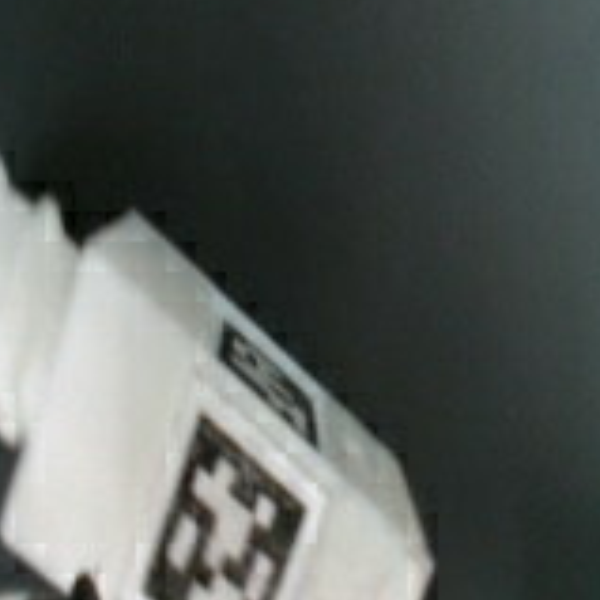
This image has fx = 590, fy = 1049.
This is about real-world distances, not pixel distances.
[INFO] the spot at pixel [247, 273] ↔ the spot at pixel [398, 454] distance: 0.039 m.
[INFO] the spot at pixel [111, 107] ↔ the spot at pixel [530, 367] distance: 0.091 m.
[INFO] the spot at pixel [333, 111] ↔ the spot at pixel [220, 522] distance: 0.052 m.
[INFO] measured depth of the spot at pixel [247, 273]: 0.122 m.
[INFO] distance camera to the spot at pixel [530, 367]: 0.126 m.
